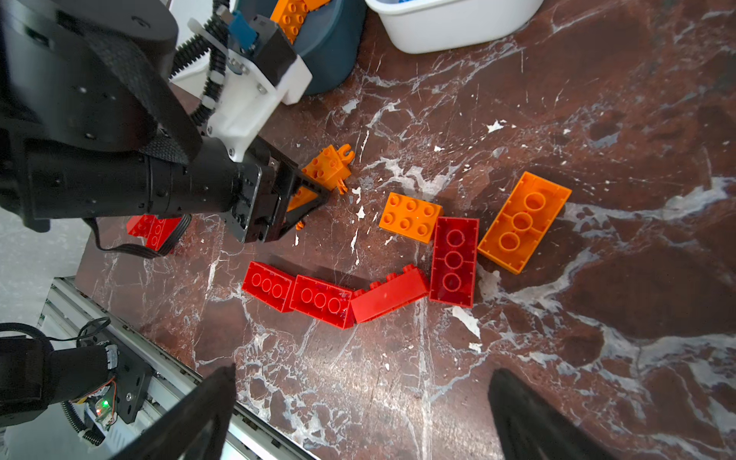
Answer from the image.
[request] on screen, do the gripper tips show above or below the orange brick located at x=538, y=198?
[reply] The gripper tips appear below the orange brick located at x=538, y=198 in the camera image.
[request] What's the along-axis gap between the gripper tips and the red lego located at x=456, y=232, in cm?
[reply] Close to 12 cm.
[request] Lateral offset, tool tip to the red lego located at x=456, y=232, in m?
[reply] Close to 0.08 m to the right.
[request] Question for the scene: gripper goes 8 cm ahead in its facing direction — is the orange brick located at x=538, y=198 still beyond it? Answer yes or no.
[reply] yes
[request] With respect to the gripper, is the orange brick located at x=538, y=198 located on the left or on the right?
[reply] For the orange brick located at x=538, y=198, it's right.
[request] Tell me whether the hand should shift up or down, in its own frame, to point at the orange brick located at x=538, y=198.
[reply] You'd move up.
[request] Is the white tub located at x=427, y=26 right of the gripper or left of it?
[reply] I'm going with right.
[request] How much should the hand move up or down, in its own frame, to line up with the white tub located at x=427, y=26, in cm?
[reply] Shift 14 cm up.
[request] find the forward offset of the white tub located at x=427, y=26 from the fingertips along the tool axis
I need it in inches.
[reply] Roughly 9 in.
